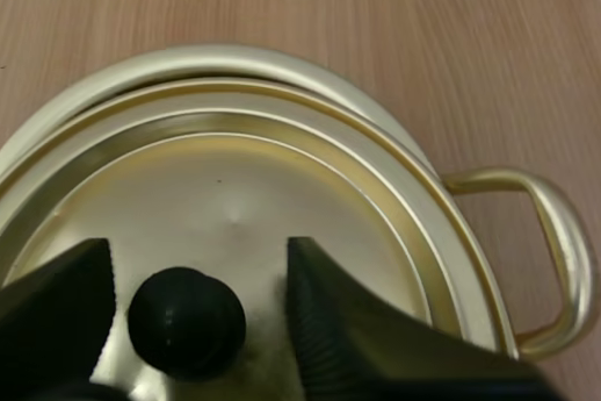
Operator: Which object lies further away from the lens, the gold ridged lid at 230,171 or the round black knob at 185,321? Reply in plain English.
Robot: Of the pair the gold ridged lid at 230,171 and the round black knob at 185,321, the one farther out is the gold ridged lid.
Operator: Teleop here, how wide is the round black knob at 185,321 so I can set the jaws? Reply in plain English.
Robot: The round black knob at 185,321 is approximately 2.8 cm in width.
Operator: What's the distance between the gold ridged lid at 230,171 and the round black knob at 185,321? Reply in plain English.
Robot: The round black knob at 185,321 lies at a distance from the gold ridged lid at 230,171 of about 5.0 cm.
